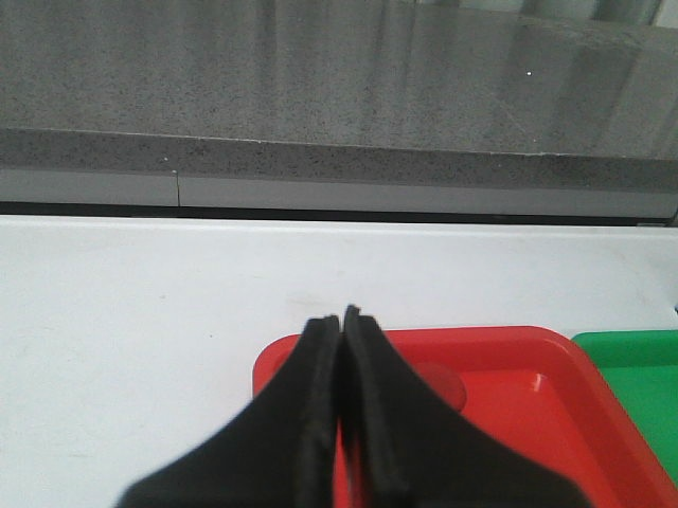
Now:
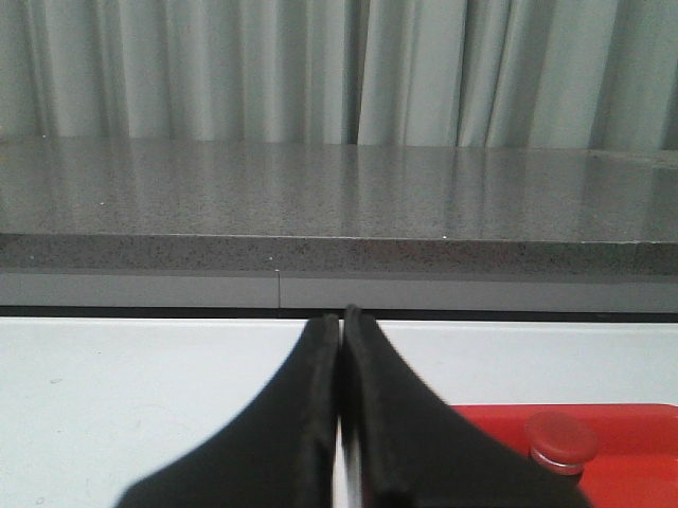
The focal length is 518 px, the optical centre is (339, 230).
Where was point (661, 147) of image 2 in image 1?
[591, 16]
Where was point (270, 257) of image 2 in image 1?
[165, 158]
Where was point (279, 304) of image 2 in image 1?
[178, 203]
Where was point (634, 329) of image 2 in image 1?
[525, 233]
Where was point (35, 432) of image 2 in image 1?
out of view
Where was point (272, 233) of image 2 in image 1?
[167, 130]
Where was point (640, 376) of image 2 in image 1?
[521, 285]
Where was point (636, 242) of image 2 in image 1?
[541, 154]
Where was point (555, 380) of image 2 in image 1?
[445, 290]
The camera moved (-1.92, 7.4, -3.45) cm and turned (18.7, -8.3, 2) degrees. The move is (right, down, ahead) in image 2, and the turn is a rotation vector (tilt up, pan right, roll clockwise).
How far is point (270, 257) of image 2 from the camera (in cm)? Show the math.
Same point in image 1: (165, 158)
Lens distortion: small
Corrected for the turn = (165, 158) rotated by (-18.7, 8.3, -2) degrees = (245, 333)
Disparity in y = 333 - 257 = 76 px
Pixels from centre = 333 - 230 = 103 px
Depth = (focal length * move down - pixels from centre * move ahead) / disparity = (518 * 7.4 - 103 * (-3.45)) / 76 = (3833.2 - (-355.35)) / 76 = 4188.55 / 76 = 55.1 cm
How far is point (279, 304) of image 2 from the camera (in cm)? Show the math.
Same point in image 1: (178, 203)
Lens distortion: small
Corrected for the turn = (178, 203) rotated by (-18.7, 8.3, -2) degrees = (256, 378)
Disparity in y = 378 - 304 = 74 px
Pixels from centre = 378 - 230 = 148 px
Depth = (focal length * move down - pixels from centre * move ahead) / disparity = (518 * 7.4 - 148 * (-3.45)) / 74 = (3833.2 - (-510.6)) / 74 = 4343.8 / 74 = 58.7 cm
